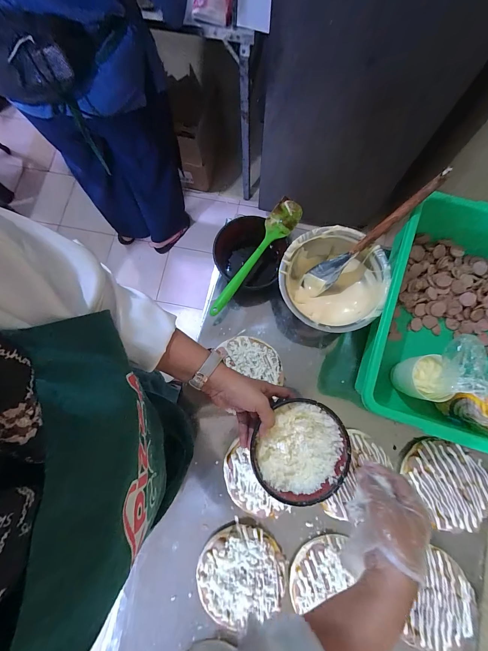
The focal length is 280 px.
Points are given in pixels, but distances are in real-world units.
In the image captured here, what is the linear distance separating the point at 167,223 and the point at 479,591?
1.570 metres

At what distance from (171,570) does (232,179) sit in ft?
5.260

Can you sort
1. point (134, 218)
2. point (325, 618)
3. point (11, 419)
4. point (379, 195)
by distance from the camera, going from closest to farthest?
point (11, 419), point (325, 618), point (134, 218), point (379, 195)

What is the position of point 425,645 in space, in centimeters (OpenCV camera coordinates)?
(29.6, 52.3, 46.1)

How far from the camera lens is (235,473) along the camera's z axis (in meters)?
0.515

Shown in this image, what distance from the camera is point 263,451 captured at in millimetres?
417

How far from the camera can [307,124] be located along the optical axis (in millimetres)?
1301

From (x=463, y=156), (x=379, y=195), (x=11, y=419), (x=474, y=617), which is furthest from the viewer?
(x=379, y=195)

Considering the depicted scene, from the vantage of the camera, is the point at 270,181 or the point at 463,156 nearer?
the point at 463,156

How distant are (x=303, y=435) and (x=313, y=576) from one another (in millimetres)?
257

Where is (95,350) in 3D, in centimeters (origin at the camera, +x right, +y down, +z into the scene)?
(-13.1, 2.2, 24.8)

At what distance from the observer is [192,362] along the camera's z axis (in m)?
0.385

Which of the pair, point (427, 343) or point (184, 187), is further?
point (184, 187)

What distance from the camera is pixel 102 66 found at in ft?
2.084

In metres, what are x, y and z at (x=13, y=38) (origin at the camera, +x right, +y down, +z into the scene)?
(-0.433, -0.539, 0.529)

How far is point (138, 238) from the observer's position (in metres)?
1.492

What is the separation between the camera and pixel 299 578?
0.479 metres

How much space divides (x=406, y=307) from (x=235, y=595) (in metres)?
0.606

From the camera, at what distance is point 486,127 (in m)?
0.887

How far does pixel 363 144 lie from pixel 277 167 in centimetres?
44.9

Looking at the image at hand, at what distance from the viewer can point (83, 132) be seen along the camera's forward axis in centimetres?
72.6

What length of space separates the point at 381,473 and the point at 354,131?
142.9 centimetres

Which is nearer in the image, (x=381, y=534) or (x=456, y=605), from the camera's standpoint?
(x=381, y=534)
